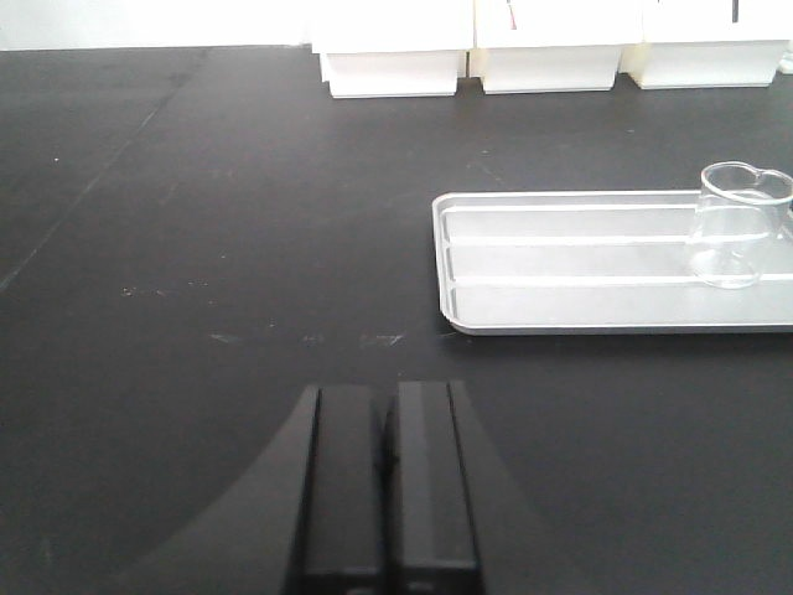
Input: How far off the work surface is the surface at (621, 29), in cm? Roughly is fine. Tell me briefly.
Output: Measured up from the work surface, the surface at (621, 29) is at 7 cm.
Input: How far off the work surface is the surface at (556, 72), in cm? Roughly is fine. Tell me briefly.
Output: The surface at (556, 72) is 2 cm above the work surface.
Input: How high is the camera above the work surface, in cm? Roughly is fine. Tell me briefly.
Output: The lens's height over the work surface is 23 cm.
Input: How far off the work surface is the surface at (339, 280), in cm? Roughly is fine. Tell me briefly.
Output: The surface at (339, 280) is 0 cm above the work surface.
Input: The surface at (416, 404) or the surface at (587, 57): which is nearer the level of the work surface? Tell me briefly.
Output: The one that's lower is the surface at (587, 57).
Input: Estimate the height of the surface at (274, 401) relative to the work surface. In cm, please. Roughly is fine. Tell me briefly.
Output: Measured up from the work surface, the surface at (274, 401) is at 0 cm.
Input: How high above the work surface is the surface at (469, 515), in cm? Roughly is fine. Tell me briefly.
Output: The surface at (469, 515) is 16 cm above the work surface.
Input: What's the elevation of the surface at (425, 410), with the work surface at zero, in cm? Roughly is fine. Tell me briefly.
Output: Relative to the work surface, the height of the surface at (425, 410) is 15 cm.
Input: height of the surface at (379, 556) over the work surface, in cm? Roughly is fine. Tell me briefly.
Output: Relative to the work surface, the height of the surface at (379, 556) is 16 cm.
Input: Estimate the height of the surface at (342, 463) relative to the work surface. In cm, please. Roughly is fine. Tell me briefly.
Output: The surface at (342, 463) is 15 cm above the work surface.
